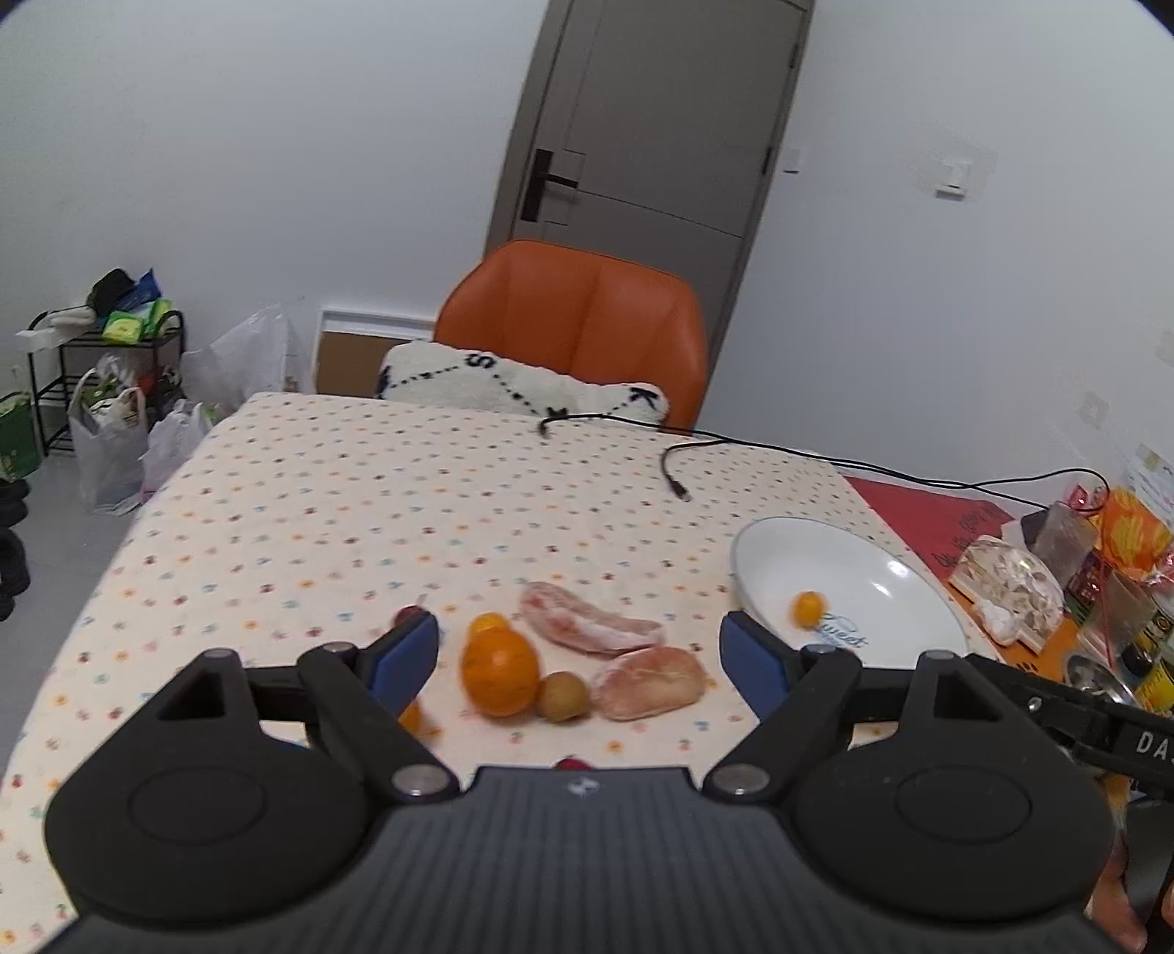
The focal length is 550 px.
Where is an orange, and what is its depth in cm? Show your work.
Location: (499, 664)
Edge pixels: (460, 676), (539, 668)
Span in the image = sqrt((539 - 460)**2 + (676 - 668)**2) = 79 px
True span ~ 3.7 cm
Depth = focal length * true span / span in the image = 550 * 3.7 / 79 = 25.8 cm
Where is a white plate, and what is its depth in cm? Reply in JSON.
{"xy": [882, 614], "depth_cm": 39.3}
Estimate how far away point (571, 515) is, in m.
0.434
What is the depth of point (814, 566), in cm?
42.2
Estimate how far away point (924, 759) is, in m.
0.055
